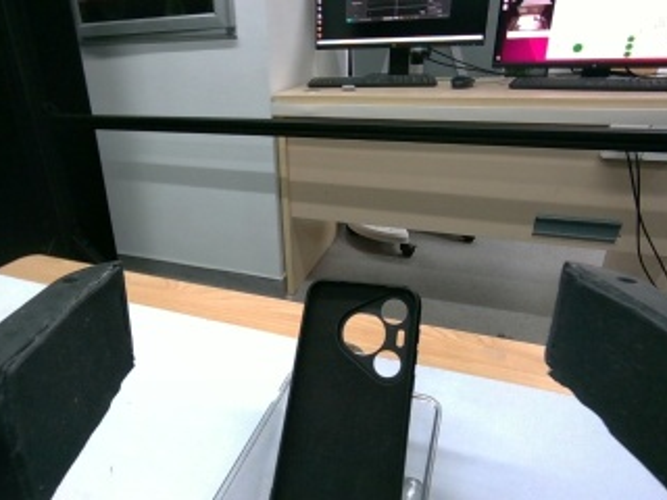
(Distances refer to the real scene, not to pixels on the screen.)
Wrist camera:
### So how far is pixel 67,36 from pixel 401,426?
~150.4 cm

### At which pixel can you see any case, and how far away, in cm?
347,403, 29.1 cm

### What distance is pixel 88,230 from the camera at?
Pixel 88,230 sits about 157.2 cm away.

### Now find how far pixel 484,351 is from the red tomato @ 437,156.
I can't tell, because I don't see any red tomato.

